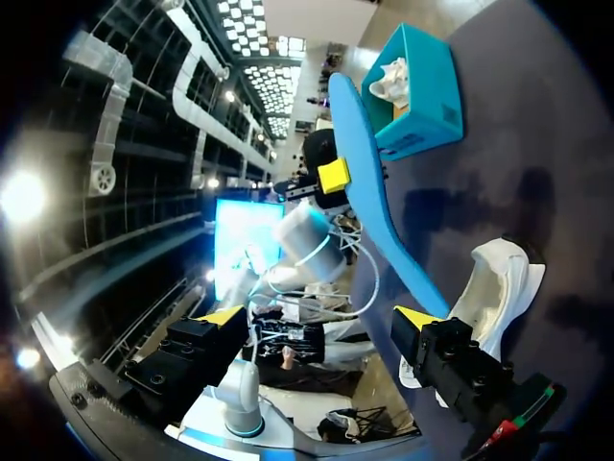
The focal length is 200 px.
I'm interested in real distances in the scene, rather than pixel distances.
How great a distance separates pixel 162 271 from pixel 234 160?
15.987ft

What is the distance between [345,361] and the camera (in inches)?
86.18

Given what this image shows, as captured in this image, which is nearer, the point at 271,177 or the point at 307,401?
the point at 307,401

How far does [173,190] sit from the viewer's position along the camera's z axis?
175.86 inches

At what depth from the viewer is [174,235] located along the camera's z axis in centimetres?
469.8

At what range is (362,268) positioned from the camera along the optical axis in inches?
34.23

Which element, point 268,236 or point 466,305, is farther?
point 268,236

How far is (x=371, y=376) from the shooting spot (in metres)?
1.998

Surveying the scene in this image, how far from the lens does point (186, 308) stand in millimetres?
4938

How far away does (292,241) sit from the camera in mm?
431

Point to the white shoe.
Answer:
[498, 289]

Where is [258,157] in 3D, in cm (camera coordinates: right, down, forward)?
(-245.2, -308.9, 731.8)

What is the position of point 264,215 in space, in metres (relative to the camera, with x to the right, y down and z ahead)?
(-0.497, -0.181, 1.735)

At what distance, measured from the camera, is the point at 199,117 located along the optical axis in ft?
14.036

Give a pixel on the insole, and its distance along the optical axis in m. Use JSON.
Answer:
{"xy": [376, 196], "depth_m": 0.129}

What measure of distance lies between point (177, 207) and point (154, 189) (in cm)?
106.2

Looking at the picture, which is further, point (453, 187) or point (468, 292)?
point (453, 187)

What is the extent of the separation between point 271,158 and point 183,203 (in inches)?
151.56

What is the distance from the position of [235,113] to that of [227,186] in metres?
2.911
